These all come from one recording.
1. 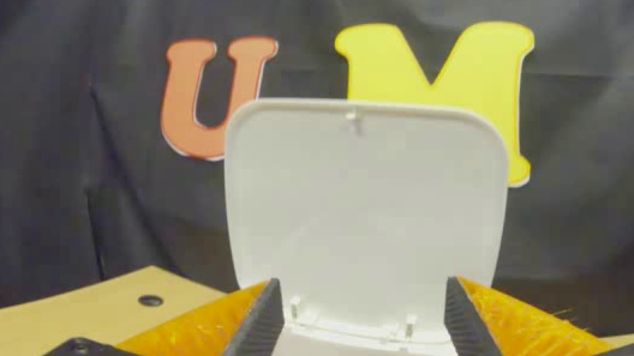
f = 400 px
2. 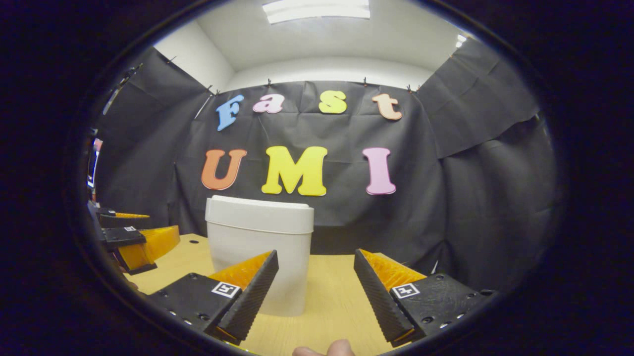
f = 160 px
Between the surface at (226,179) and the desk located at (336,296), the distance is 0.875 metres.
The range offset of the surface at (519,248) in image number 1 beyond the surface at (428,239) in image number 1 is 0.310 metres.
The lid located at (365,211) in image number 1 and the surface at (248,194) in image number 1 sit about 0.083 metres from each other.
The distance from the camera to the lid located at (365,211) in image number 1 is 0.239 metres.
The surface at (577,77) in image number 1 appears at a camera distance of 0.468 metres.
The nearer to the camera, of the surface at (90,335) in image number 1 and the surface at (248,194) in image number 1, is the surface at (248,194) in image number 1.
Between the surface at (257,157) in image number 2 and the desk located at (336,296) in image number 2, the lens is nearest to the desk located at (336,296) in image number 2.
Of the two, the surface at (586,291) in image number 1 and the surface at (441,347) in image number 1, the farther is the surface at (586,291) in image number 1.
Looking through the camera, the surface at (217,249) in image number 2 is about 0.208 metres away.
